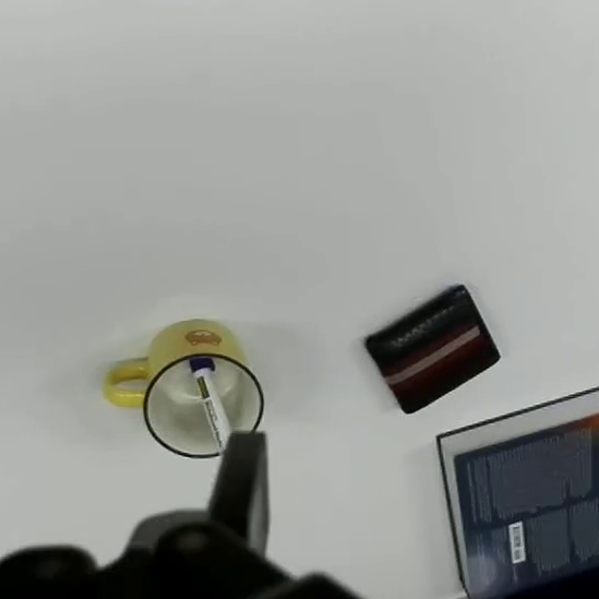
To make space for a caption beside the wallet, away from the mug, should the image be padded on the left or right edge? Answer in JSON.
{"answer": "right"}
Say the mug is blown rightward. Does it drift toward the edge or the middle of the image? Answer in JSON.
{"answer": "the middle"}
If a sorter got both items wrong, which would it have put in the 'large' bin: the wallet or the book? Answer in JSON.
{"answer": "the wallet"}
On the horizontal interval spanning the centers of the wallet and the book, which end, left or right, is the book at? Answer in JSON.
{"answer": "right"}
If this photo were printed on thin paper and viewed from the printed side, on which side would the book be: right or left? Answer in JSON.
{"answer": "right"}
